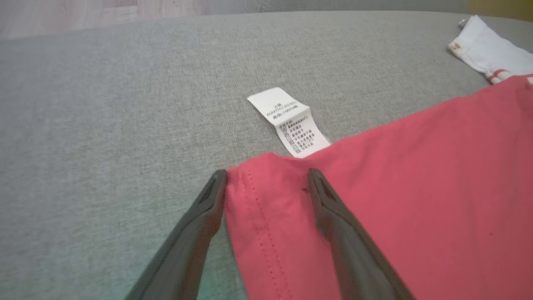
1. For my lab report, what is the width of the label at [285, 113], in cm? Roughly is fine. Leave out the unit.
3
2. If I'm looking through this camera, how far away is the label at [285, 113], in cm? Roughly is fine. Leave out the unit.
14
